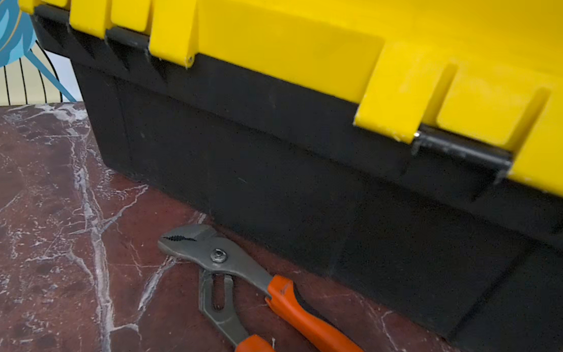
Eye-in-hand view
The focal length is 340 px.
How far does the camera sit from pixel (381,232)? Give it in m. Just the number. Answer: 0.18
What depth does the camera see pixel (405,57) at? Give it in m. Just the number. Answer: 0.13
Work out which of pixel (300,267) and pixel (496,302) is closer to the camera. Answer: pixel (496,302)
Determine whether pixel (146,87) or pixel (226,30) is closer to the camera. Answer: pixel (226,30)
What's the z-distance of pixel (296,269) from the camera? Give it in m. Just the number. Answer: 0.24
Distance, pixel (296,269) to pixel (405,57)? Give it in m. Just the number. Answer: 0.15
